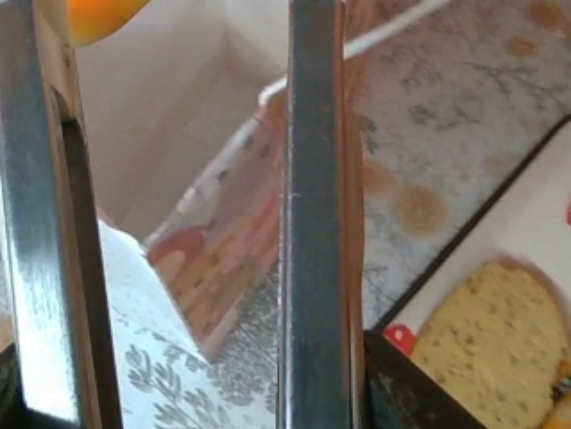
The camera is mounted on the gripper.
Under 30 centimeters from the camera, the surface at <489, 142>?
no
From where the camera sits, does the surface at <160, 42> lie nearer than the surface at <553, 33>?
yes
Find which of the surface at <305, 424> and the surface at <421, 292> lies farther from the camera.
the surface at <421, 292>
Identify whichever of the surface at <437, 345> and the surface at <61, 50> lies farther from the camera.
the surface at <437, 345>
